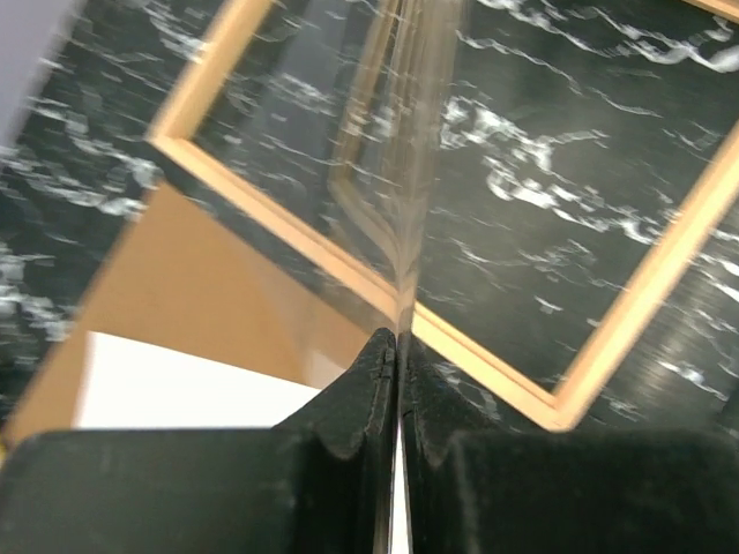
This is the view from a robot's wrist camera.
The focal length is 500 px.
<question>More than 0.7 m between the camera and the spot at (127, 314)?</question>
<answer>no</answer>
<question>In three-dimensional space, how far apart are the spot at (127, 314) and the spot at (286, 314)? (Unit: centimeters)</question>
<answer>Measured in 3D, the distance from the spot at (127, 314) to the spot at (286, 314) is 16.7 cm.</answer>
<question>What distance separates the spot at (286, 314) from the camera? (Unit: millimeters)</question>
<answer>Along the camera's viewing axis, the spot at (286, 314) is 429 mm out.</answer>
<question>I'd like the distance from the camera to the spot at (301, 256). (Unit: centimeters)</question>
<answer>The spot at (301, 256) is at a depth of 43.3 cm.</answer>
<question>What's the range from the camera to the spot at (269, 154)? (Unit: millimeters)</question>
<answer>The estimated depth of the spot at (269, 154) from the camera is 454 mm.</answer>
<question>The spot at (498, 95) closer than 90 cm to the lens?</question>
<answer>yes</answer>
